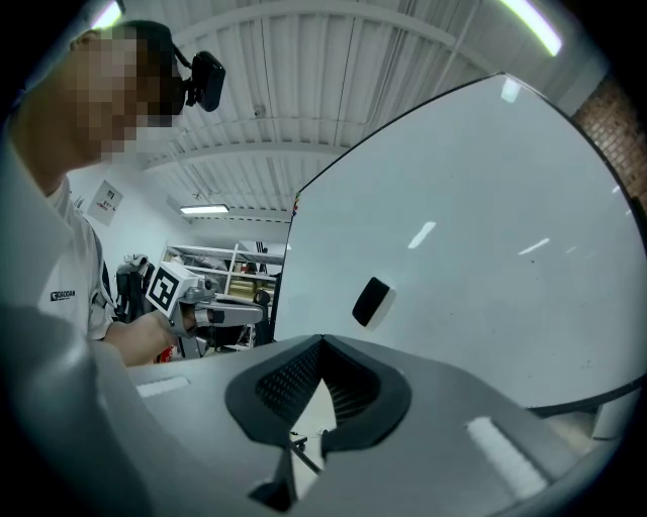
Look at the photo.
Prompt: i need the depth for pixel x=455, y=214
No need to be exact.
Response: Around 0.3 m.

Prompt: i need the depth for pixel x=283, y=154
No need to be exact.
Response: Around 2.0 m.

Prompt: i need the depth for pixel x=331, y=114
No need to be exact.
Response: Around 1.6 m.

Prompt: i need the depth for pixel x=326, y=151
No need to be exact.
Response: Around 2.0 m.

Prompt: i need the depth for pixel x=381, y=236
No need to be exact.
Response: Around 0.4 m.

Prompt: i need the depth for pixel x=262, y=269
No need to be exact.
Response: Around 4.1 m.

